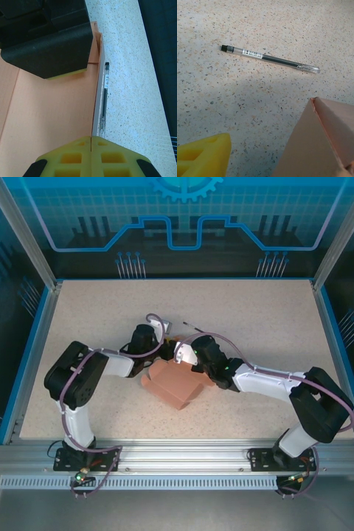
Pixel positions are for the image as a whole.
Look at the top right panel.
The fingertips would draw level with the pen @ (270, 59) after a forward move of 12.4 cm.
